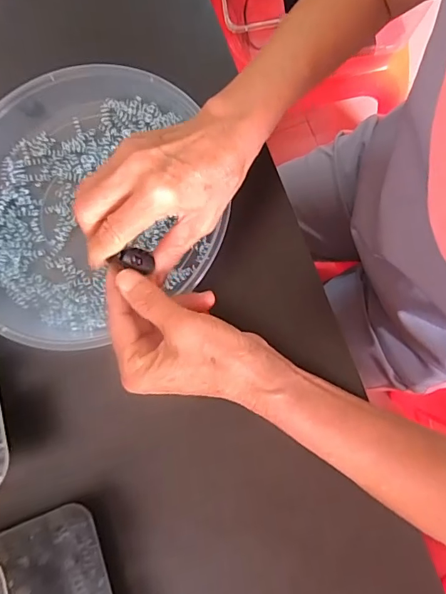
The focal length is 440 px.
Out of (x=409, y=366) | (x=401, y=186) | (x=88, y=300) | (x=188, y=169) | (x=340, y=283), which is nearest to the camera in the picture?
(x=188, y=169)

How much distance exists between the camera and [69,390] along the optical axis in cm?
40.0

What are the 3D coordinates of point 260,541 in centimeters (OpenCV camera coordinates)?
(3.1, 17.8, 35.7)

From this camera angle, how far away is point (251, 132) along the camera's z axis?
289mm

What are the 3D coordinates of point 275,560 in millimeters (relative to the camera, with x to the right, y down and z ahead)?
(42, 191, 354)

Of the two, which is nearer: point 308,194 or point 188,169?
point 188,169

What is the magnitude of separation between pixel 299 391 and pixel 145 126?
266mm

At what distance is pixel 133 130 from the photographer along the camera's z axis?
0.393 meters

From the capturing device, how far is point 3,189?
1.335 feet

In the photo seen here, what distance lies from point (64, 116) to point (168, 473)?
0.328 meters

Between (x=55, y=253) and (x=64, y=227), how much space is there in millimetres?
24

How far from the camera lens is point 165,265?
30.4 cm

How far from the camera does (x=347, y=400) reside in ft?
0.993

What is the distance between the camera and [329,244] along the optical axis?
0.555m

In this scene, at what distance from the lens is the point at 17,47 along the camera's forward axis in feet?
1.571

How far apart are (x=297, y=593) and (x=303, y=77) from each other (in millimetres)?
381

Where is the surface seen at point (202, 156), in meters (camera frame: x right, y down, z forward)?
(-0.012, -0.092, 0.275)

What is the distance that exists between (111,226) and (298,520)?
258 mm

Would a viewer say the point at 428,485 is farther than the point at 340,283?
No

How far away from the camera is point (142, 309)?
0.912 feet

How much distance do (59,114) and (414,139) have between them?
32.2cm

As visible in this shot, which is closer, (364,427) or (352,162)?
(364,427)

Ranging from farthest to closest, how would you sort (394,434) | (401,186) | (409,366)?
(409,366) → (401,186) → (394,434)
